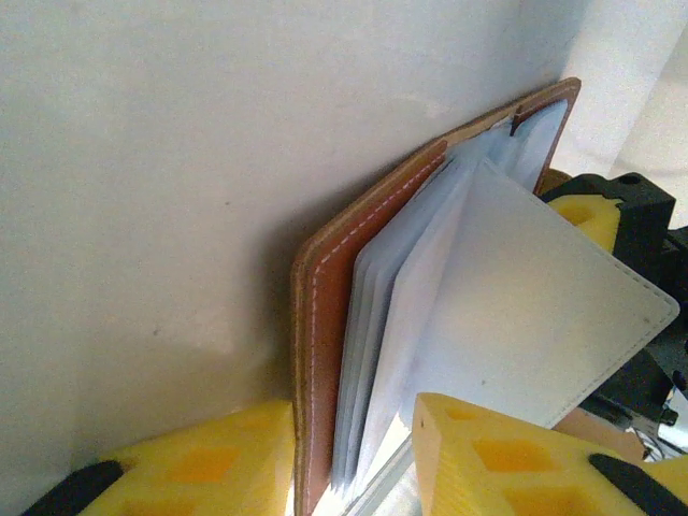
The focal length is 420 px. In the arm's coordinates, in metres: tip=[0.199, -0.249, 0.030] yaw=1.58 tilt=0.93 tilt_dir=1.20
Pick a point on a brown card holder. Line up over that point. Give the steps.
Brown card holder: pixel (324, 266)
Where the gripper would land: (344, 409)
Offset right in the picture ≈ 0.002 m
Offset up in the picture ≈ 0.040 m
Picture right, in the arm's axes = (cos(yaw), sin(yaw)) = (cos(1.58), sin(1.58)) = (-0.009, 1.000)
Picture up, in the arm's axes = (-sin(yaw), cos(yaw)) = (-1.000, -0.009)
Move = offset right × picture right + offset up × picture up = 0.002 × (-0.009, 1.000) + 0.040 × (-1.000, -0.009) = (-0.040, 0.002) m
Target = tip + move = (0.199, -0.249) + (-0.040, 0.002) = (0.159, -0.247) m
Distance to move = √((-0.040)² + 0.002²) = 0.040 m
Lined up before moving (within 0.02 m)? 0.040 ≥ 0.02, so no
